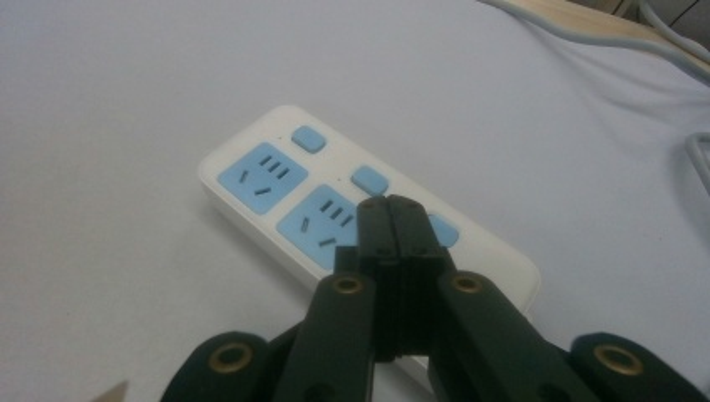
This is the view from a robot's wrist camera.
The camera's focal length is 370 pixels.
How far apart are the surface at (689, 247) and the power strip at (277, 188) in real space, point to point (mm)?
236

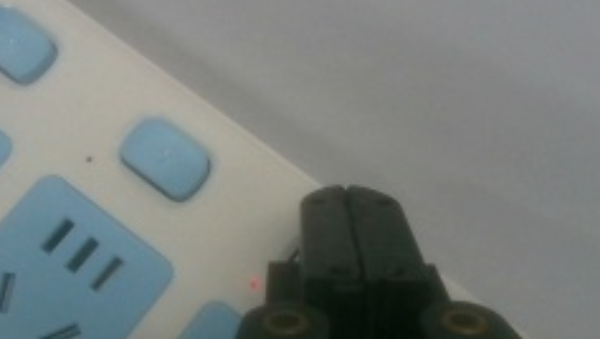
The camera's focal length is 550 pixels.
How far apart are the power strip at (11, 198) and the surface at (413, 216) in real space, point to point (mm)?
95

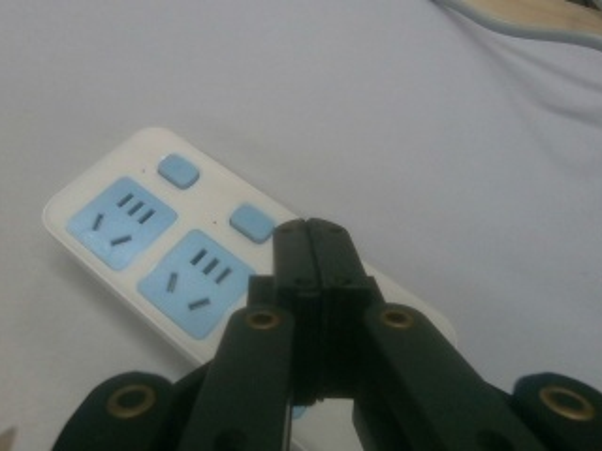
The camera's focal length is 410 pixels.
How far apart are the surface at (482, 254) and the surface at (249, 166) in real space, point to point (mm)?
127

